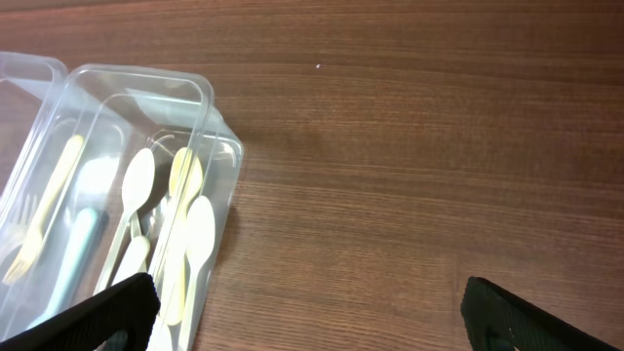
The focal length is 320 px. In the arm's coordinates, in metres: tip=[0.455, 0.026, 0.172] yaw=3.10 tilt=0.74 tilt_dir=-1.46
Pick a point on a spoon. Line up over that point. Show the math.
Spoon: at (137, 184)
Where the gripper would land: (338, 278)
Error right in the picture ≈ -0.191 m
Error up in the picture ≈ 0.083 m
Picture right, in the arm's axes = (cos(yaw), sin(yaw)) = (cos(3.10), sin(3.10)) = (-0.999, 0.042)
Picture up, in the arm's axes = (-sin(yaw), cos(yaw)) = (-0.042, -0.999)
Move = error right × picture right + error up × picture up = -0.191 × (-0.999, 0.042) + 0.083 × (-0.042, -0.999) = (0.187, -0.091) m
Goal = tip + move = (0.455, 0.026) + (0.187, -0.091) = (0.642, -0.065) m
Distance to move = √(0.187² + (-0.091)²) = 0.208 m
Lined up before the move (within 0.02 m)? 0.208 ≥ 0.02, so no
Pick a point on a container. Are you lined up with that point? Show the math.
Container: at (133, 108)
Where the gripper would land: (338, 278)
Error right in the picture ≈ -0.188 m
Error up in the picture ≈ 0.150 m
Picture right, in the arm's axes = (cos(yaw), sin(yaw)) = (cos(3.10), sin(3.10)) = (-0.999, 0.042)
Picture up, in the arm's axes = (-sin(yaw), cos(yaw)) = (-0.042, -0.999)
Move = error right × picture right + error up × picture up = -0.188 × (-0.999, 0.042) + 0.150 × (-0.042, -0.999) = (0.182, -0.158) m
Goal = tip + move = (0.455, 0.026) + (0.182, -0.158) = (0.637, -0.132) m
Distance to move = √(0.182² + (-0.158)²) = 0.241 m
Lined up (within 0.02 m)? 0.241 ≥ 0.02, so no
